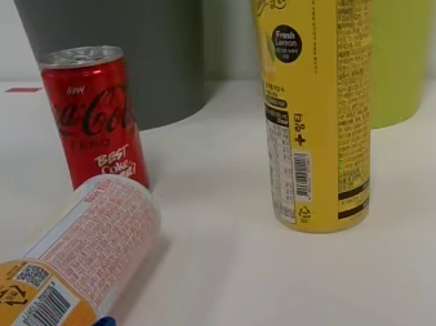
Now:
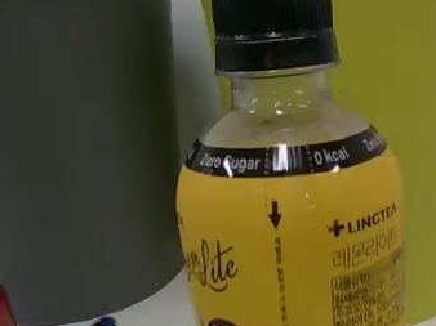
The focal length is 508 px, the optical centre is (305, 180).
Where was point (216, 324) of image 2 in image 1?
[277, 29]
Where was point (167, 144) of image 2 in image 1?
[196, 2]
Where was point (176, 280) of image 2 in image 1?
[202, 110]
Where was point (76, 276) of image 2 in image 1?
[134, 95]
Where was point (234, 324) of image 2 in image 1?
[288, 25]
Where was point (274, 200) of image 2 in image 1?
out of view
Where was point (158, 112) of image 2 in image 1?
out of view
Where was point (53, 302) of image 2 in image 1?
hidden
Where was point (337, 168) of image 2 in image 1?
out of view
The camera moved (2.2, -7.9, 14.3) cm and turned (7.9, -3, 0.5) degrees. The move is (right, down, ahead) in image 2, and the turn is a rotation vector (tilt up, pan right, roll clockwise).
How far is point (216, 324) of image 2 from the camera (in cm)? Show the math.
Same point in image 1: (277, 29)
Lens distortion: small
Without the rotation = (277, 29) rotated by (-7.9, 3, -0.5) degrees = (303, 103)
Parallax in y = 103 - 324 = -221 px
Pixels from centre = 103 - 180 = -77 px
Depth = (focal length * move down - pixels from centre * move ahead) / parallax = (508 * (-7.9) - (-77) * 14.3) / (-221) = (-4013.2 - (-1101.1)) / (-221) = -2912.1 / (-221) = 13.2 cm
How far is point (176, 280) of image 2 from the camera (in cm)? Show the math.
Same point in image 1: (202, 110)
Lens distortion: small
Without the rotation = (202, 110) rotated by (-7.9, 3, -0.5) degrees = (230, 182)
Parallax in y = 182 - 280 = -98 px
Pixels from centre = 182 - 180 = 2 px
Depth = (focal length * move down - pixels from centre * move ahead) / parallax = (508 * (-7.9) - 2 * 14.3) / (-98) = (-4013.2 - 28.6) / (-98) = -4041.8 / (-98) = 41.2 cm
